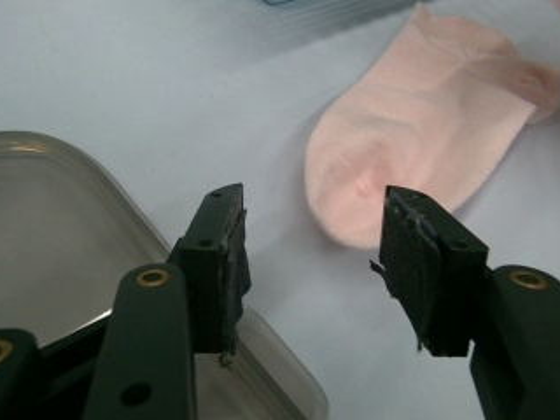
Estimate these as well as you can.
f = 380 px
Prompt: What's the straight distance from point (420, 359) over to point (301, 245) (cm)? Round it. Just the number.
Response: 6

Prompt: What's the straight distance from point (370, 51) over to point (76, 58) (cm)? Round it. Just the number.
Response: 14

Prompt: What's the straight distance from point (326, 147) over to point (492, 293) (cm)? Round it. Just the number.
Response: 9

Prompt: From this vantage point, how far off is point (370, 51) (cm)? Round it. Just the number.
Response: 20

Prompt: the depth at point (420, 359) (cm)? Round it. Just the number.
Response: 13

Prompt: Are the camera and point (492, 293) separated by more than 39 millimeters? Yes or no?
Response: Yes.

